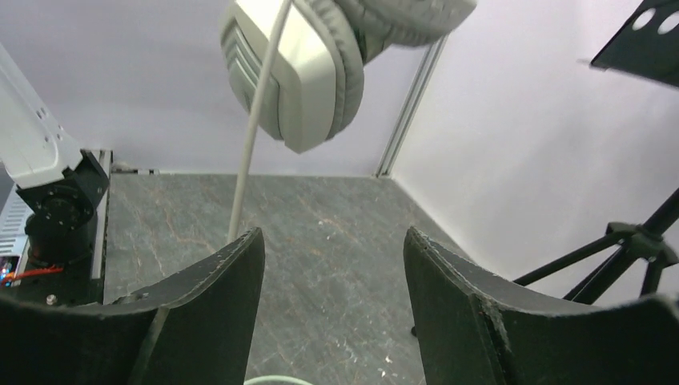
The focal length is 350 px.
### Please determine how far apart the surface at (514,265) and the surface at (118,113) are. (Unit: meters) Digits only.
0.879

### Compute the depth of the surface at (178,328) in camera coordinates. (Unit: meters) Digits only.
0.067

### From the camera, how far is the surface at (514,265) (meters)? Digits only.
0.734

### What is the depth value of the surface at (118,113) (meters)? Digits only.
0.695

